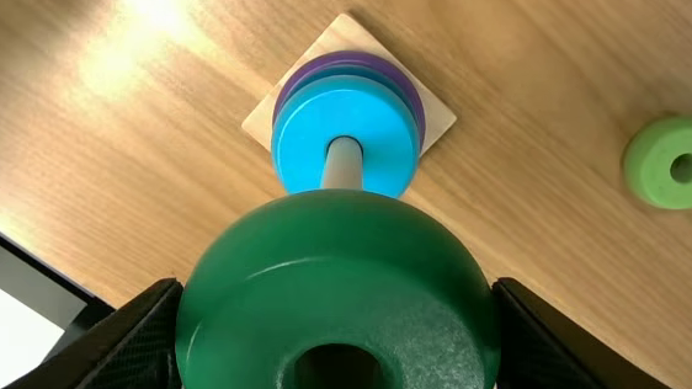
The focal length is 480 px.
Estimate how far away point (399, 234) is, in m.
0.08
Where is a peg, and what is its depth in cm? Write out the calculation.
Position in the image: (344, 164)
Edge pixels: (325, 163), (362, 163)
Apparent span = 362 - 325 = 37 px
True span: about 1.4 cm
Depth = focal length * true span / apparent span = 480 * 1.4 / 37 = 18.2 cm
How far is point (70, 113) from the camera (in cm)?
28.2
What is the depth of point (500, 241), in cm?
29.5
